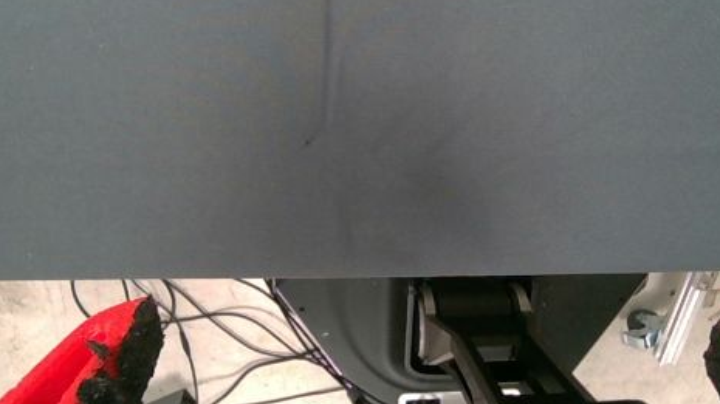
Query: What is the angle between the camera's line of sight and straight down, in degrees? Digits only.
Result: 24
